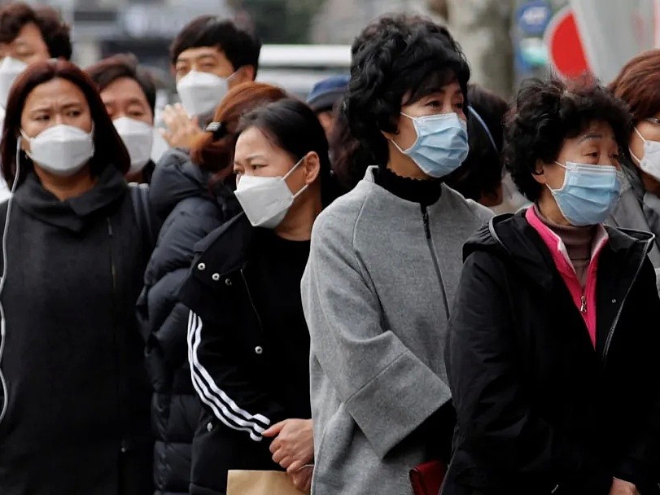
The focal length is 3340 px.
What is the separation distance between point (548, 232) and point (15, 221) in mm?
3415

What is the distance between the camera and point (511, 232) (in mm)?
7902

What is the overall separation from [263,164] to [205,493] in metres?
0.97

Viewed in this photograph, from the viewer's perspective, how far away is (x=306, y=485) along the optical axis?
9.08m

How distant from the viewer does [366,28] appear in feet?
30.5

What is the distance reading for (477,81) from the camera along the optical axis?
3548cm

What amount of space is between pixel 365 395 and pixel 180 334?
7.27 feet

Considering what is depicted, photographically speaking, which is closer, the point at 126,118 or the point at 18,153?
the point at 18,153

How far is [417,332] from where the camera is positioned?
8.55m

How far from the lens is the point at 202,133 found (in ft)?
35.6

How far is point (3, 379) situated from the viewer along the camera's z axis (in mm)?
10873

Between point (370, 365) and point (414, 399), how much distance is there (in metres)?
0.14

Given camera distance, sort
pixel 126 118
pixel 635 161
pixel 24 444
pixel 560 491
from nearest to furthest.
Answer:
pixel 560 491 < pixel 635 161 < pixel 24 444 < pixel 126 118

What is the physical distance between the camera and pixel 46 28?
47.5 feet

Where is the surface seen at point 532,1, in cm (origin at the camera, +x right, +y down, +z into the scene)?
(213, -259, 3510)

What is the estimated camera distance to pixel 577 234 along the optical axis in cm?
813

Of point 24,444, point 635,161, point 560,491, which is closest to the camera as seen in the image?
point 560,491

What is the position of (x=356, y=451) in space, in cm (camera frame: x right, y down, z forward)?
(7, 52, 852)

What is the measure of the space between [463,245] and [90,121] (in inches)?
141

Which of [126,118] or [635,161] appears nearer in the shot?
[635,161]

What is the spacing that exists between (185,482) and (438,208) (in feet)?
6.43

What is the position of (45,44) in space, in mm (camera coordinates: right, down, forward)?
(-1234, -882, 14524)

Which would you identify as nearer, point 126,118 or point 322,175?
point 322,175
